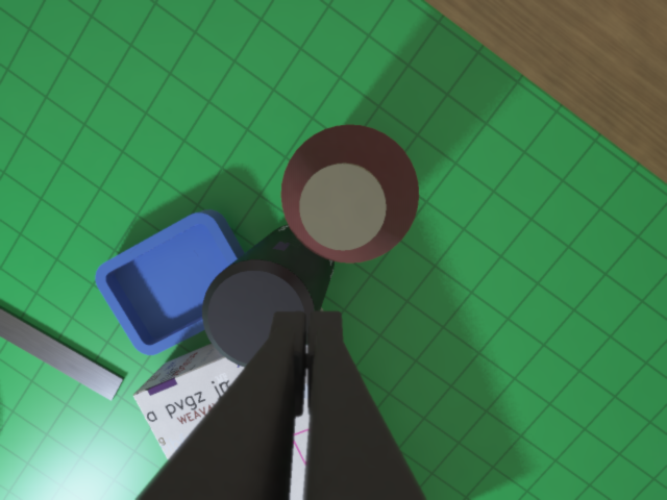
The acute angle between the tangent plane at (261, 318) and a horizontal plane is 0°.
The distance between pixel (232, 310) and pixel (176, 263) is 6 inches.
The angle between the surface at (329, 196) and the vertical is 90°.
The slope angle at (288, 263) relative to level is 89°.
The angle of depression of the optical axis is 79°.
